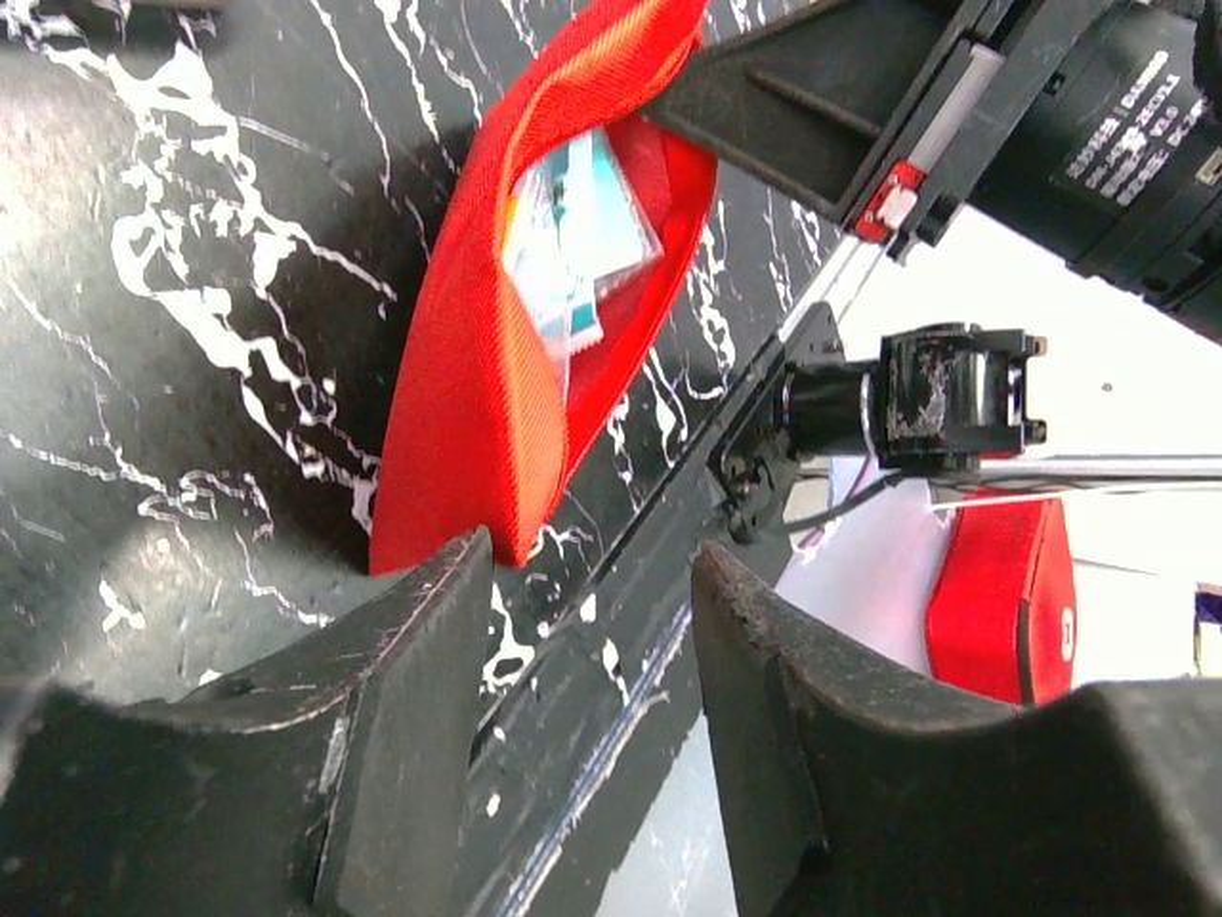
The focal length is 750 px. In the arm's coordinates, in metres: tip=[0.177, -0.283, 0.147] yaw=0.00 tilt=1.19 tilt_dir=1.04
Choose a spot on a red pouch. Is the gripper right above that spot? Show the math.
Red pouch: at (485, 440)
Where the gripper would land: (520, 555)
Offset right in the image ≈ -0.008 m
Offset up in the image ≈ 0.024 m
Image right, in the arm's axes = (cos(yaw), sin(yaw)) = (cos(0.00), sin(0.00)) = (1.000, 0.000)
Image up, in the arm's axes = (-sin(yaw), cos(yaw)) = (0.000, 1.000)
Move = offset right * image right + offset up * image up = -0.008 * (1.000, 0.000) + 0.024 * (0.000, 1.000) = (-0.008, 0.024) m
New position = tip + move = (0.177, -0.283) + (-0.008, 0.024) = (0.169, -0.259) m
Distance to move = sqrt((-0.008)^2 + 0.024^2) = 0.025 m
Lined up (within 0.02 m)? 0.025 >= 0.02, so no
